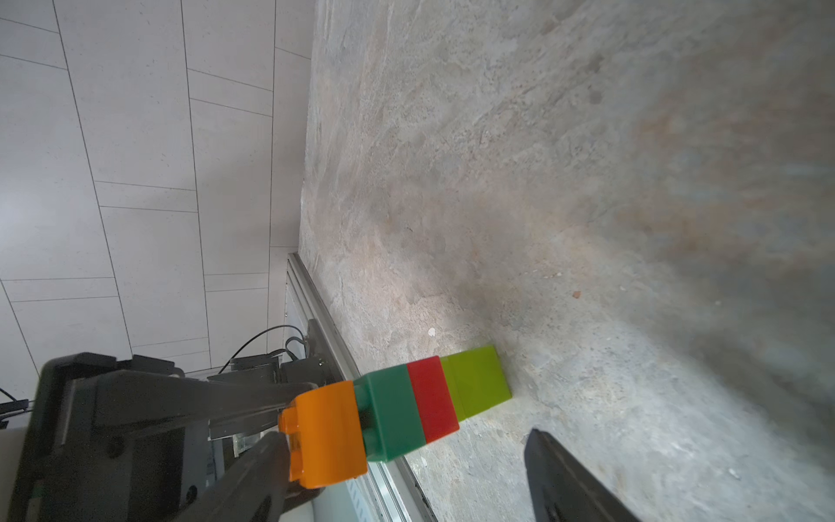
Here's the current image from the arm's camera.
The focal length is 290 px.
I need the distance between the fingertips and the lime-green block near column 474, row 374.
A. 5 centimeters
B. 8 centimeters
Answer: B
